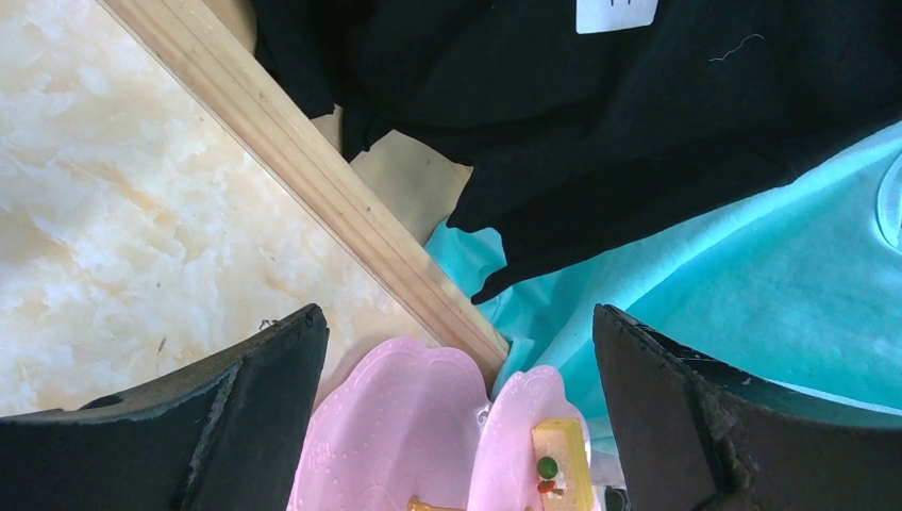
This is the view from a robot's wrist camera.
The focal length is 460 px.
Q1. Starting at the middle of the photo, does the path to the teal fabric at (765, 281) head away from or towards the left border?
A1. away from

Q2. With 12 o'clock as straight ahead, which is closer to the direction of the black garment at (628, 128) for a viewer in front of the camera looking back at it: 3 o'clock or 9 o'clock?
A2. 9 o'clock

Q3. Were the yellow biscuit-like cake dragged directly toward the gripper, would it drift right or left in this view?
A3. left

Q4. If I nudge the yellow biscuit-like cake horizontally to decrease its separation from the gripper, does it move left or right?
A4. left

